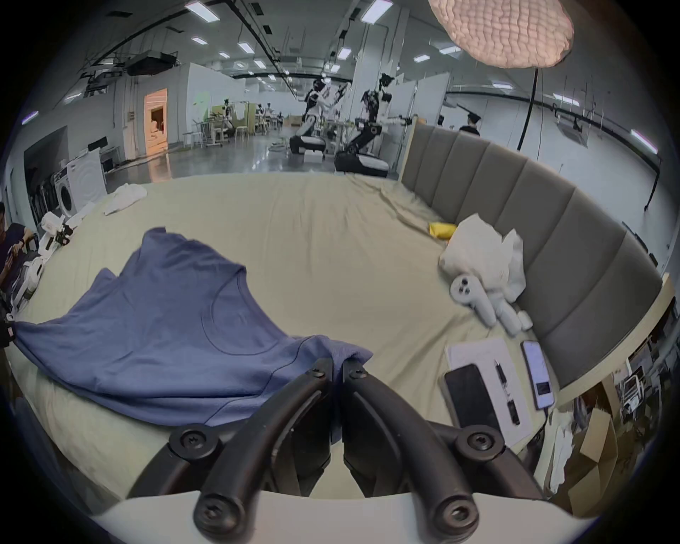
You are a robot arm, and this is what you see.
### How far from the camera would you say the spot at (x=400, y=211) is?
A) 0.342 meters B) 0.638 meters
B) 0.638 meters

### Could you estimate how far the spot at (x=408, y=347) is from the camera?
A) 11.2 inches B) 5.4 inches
A) 11.2 inches

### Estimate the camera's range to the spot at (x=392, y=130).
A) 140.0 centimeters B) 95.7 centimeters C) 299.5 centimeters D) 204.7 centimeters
C) 299.5 centimeters

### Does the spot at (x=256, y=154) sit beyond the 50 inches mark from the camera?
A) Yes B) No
A) Yes

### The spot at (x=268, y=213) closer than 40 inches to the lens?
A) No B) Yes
B) Yes

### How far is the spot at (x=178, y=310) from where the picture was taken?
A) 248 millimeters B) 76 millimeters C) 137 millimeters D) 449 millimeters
A) 248 millimeters

